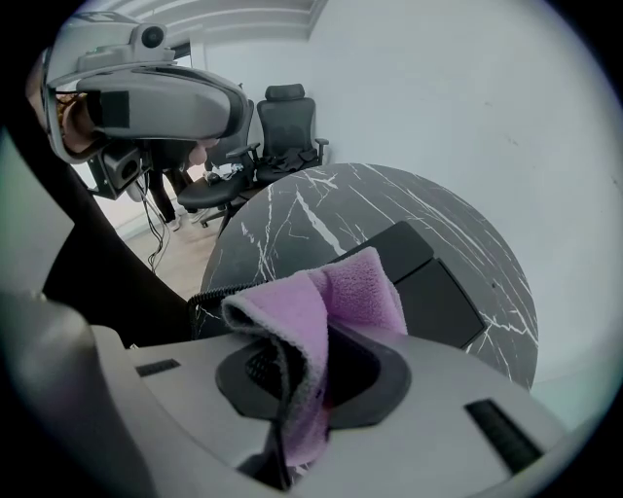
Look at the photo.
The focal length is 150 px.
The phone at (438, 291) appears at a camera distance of 4 inches.
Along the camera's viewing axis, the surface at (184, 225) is 50 inches out.
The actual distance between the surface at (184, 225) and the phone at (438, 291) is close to 75 inches.
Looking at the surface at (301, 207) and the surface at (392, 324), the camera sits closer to the surface at (392, 324).
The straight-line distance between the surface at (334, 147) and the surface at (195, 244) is 58 inches.
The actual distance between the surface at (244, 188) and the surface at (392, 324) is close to 47 inches.
